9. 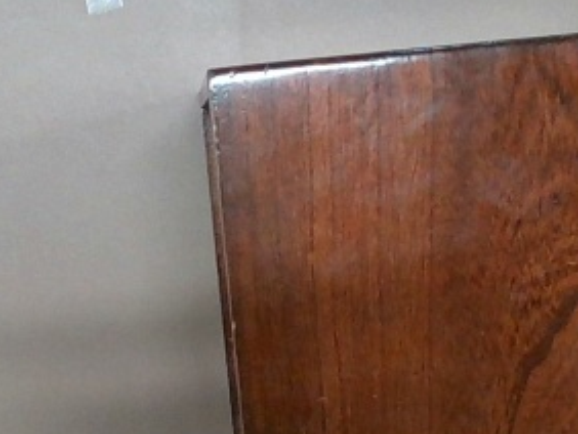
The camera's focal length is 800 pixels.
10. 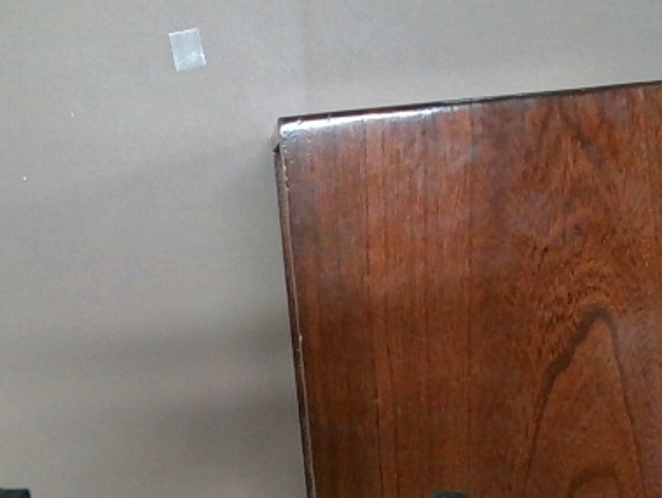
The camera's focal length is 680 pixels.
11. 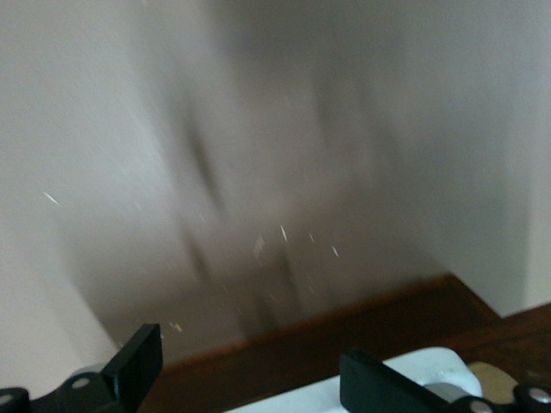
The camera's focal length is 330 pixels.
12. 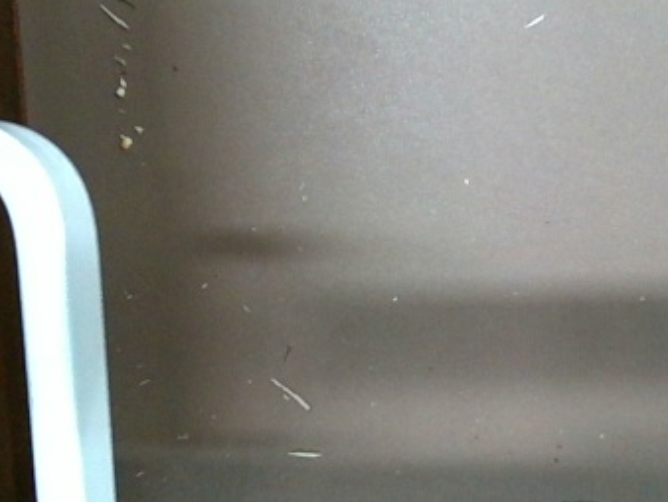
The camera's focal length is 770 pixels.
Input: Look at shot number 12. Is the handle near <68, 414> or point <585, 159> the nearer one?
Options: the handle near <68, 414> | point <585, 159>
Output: the handle near <68, 414>
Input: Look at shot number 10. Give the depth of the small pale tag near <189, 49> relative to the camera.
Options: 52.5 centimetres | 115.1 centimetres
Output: 52.5 centimetres
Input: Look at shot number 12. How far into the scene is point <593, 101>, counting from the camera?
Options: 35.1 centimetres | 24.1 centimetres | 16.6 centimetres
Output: 24.1 centimetres
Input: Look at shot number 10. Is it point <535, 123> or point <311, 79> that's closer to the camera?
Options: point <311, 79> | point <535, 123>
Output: point <535, 123>
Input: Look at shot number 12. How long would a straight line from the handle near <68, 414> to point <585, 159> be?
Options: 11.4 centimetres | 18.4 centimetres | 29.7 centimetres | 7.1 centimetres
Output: 18.4 centimetres
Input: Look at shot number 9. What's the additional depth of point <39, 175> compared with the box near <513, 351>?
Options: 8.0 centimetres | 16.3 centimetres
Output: 16.3 centimetres
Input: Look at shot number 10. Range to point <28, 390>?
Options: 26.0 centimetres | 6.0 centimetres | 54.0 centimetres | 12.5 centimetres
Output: 54.0 centimetres
